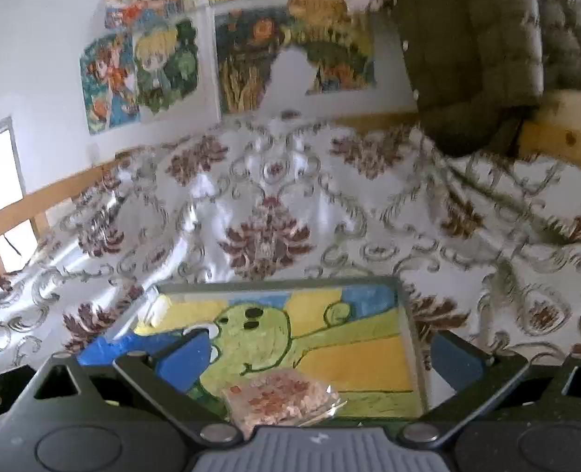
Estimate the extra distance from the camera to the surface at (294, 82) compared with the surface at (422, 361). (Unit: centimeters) 80.1 cm
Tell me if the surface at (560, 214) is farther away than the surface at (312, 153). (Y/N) N
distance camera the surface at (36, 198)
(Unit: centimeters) 65.5 cm
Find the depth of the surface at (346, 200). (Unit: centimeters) 63.6 cm
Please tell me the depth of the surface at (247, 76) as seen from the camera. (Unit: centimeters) 106.6 cm
